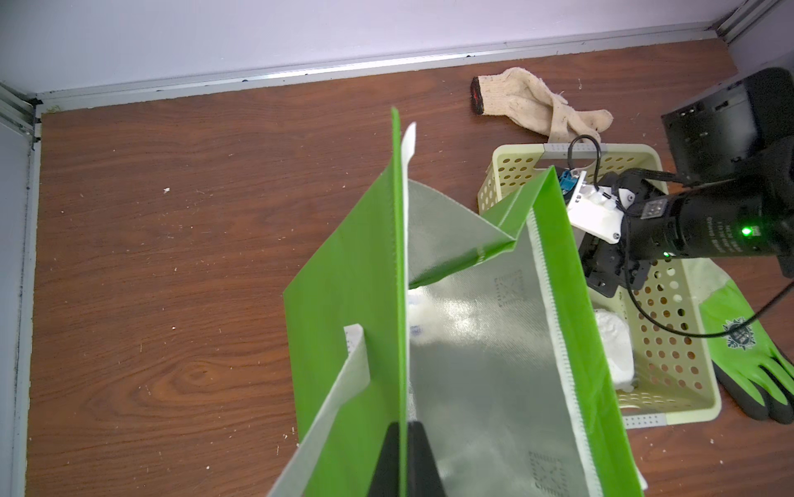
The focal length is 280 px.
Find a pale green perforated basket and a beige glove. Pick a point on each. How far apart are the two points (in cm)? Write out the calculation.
Pale green perforated basket: at (674, 396), depth ≈ 32.2 cm
Beige glove: at (514, 94), depth ≈ 43.6 cm
Offset in the image plane ≈ 41.8 cm
Depth offset = 43.6 - 32.2 = 11.4 cm
Distance = sqrt(offset in the image plane^2 + depth offset^2) = sqrt(41.8^2 + 11.4^2) = 43.3 cm
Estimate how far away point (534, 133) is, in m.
0.44
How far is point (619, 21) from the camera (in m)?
0.47
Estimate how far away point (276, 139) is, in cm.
40.9
